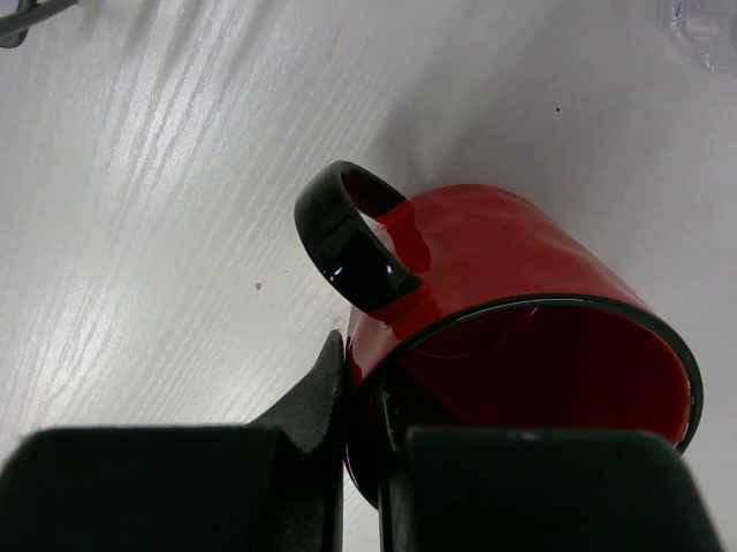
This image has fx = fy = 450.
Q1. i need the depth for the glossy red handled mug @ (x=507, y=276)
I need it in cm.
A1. 9.6 centimeters

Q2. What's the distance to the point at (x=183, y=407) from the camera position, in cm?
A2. 21.9 centimeters

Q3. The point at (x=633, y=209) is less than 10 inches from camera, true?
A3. yes

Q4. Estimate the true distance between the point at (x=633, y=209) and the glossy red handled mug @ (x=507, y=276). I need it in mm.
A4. 110 millimeters

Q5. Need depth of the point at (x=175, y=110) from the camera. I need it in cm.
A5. 15.0 centimeters

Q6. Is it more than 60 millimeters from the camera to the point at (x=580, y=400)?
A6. yes

